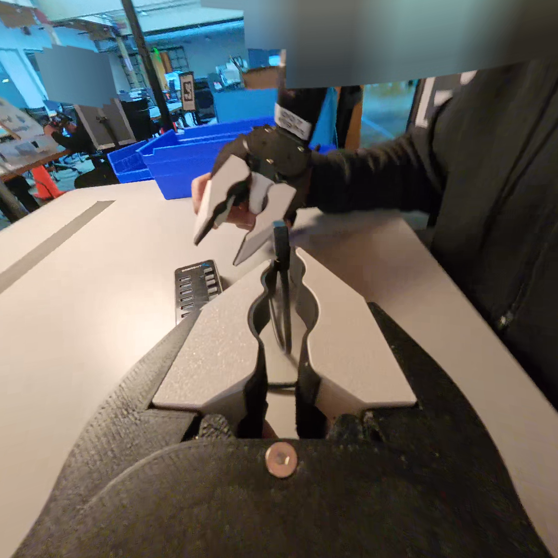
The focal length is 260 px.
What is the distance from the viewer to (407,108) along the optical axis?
450.3 cm

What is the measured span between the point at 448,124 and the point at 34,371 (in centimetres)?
55.1

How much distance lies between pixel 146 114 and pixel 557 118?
259.2cm

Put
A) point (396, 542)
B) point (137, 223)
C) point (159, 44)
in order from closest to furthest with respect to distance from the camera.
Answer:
1. point (396, 542)
2. point (137, 223)
3. point (159, 44)

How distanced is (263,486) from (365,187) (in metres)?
0.412

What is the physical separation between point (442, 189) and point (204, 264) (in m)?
0.357

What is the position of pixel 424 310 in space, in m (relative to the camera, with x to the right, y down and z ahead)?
(0.142, 0.030, 0.251)

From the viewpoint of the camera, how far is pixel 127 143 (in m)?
1.717

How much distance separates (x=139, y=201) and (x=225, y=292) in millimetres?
592

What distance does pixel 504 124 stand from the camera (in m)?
0.260

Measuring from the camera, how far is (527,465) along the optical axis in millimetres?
150

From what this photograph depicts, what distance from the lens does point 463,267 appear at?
0.297 meters

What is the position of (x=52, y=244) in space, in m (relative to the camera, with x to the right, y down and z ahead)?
(-0.399, -0.062, 0.463)

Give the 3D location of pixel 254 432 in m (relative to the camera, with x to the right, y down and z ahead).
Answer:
(-0.017, 0.107, 0.179)

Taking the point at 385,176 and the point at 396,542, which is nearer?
the point at 396,542

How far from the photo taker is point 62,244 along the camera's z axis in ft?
1.503

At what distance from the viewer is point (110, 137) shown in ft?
5.429

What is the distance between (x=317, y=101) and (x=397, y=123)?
5.079 m

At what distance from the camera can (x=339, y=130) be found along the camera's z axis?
4.235ft

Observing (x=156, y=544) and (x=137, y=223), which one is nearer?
(x=156, y=544)

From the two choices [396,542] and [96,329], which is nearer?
[396,542]

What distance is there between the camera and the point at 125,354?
25.0 centimetres

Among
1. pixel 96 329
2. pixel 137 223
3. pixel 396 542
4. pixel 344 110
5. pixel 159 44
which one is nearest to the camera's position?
pixel 396 542
